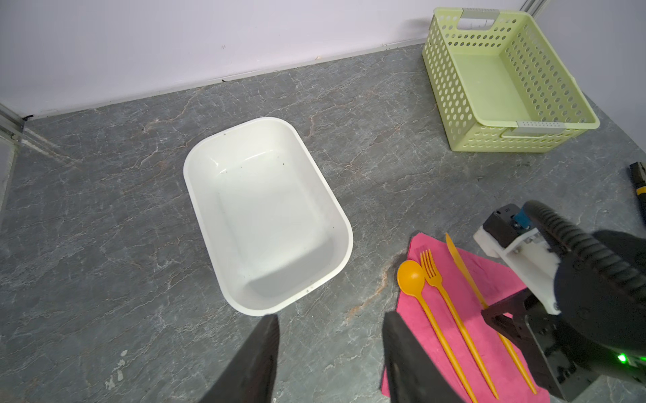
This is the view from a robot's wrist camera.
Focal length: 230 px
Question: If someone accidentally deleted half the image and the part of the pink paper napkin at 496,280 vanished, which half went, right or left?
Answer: right

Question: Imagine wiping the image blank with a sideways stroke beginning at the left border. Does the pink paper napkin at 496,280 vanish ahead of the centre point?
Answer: no

